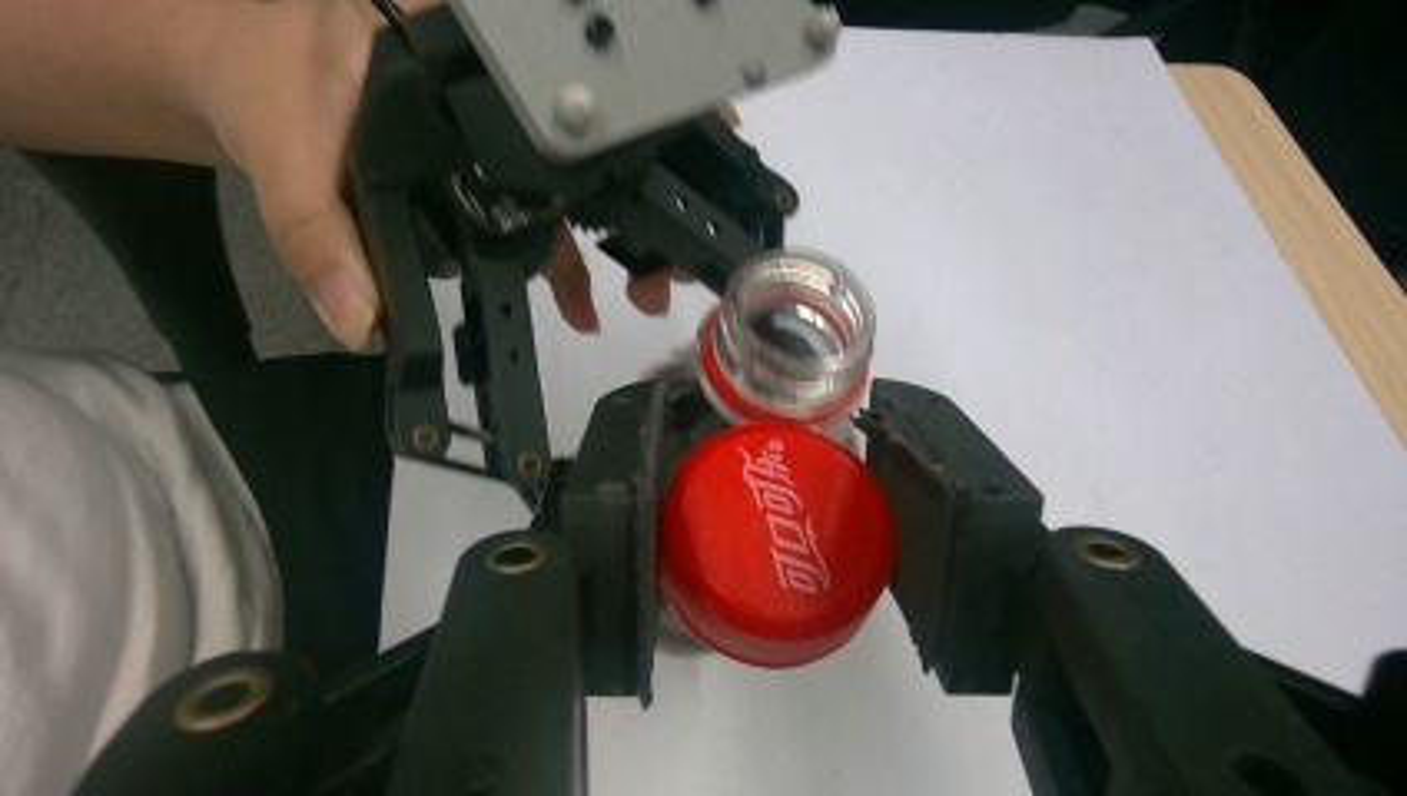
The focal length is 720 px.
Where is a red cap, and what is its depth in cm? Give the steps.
Pixel: (771, 538)
Endpoints: (720, 652), (827, 439)
Span in the image = √((827 − 720)² + (652 − 439)²) = 238 px
Actual span ≈ 2.9 cm
Distance from the camera = focal length × actual span / span in the image = 720 × 2.9 / 238 = 8.8 cm
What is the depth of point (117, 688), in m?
0.252
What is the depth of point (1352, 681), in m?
0.304
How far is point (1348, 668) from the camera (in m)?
0.306
